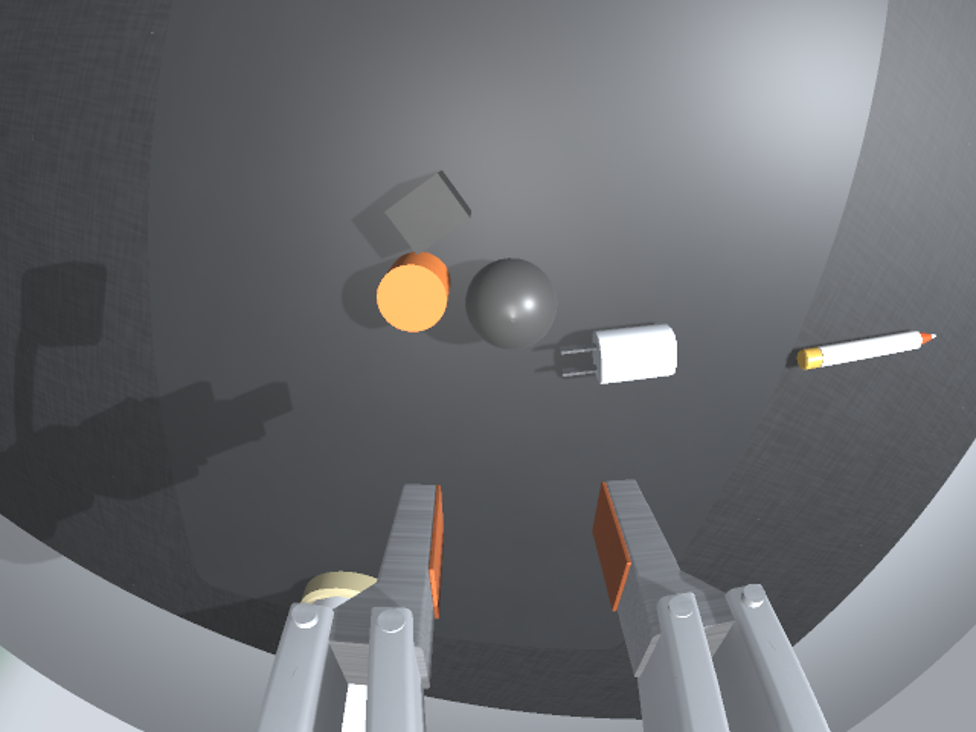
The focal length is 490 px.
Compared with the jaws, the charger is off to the right.
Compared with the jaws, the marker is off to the right.
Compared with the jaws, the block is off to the left.
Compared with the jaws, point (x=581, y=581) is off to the right.
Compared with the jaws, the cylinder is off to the left.
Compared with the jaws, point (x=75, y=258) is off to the left.
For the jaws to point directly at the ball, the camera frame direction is up.
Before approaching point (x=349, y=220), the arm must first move 7.2 cm to the left and 4.3 cm up.
